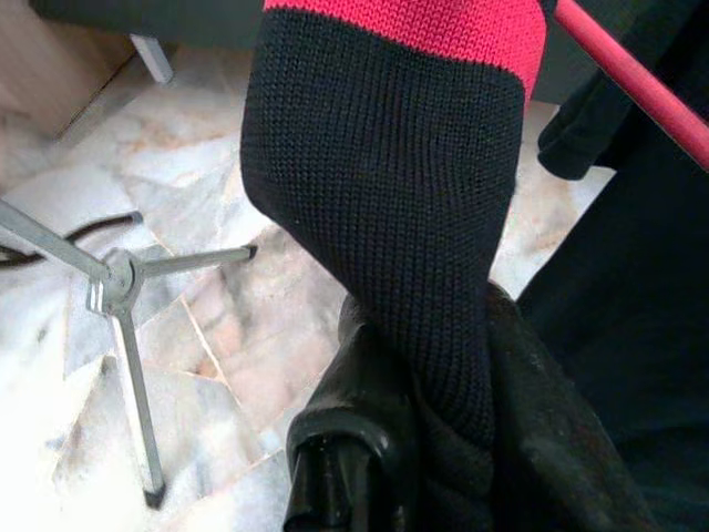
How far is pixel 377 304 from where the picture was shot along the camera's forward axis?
6.1 centimetres

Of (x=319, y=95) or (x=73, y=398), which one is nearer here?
(x=319, y=95)

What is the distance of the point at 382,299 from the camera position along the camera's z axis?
0.060 metres

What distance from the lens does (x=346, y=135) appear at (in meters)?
0.065

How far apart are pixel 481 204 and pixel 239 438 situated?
775mm

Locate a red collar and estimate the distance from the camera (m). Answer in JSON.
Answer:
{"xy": [410, 22], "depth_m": 0.070}

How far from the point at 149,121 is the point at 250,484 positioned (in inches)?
36.02

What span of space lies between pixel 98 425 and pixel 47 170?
665 mm

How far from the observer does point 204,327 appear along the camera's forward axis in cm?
84.6

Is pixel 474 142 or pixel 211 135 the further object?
pixel 211 135

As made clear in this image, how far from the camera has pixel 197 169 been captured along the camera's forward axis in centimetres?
105.0

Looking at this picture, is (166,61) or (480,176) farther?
(166,61)

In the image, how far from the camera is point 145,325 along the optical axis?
856 mm

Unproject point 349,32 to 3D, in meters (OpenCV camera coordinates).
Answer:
(-0.001, -0.036, 0.069)

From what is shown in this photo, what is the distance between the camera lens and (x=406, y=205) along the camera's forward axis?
0.061 meters

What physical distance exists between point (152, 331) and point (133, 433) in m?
0.250

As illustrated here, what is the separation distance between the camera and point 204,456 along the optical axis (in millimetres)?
734

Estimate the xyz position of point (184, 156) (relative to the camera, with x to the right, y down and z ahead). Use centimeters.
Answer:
(-41.4, -25.4, 107.3)
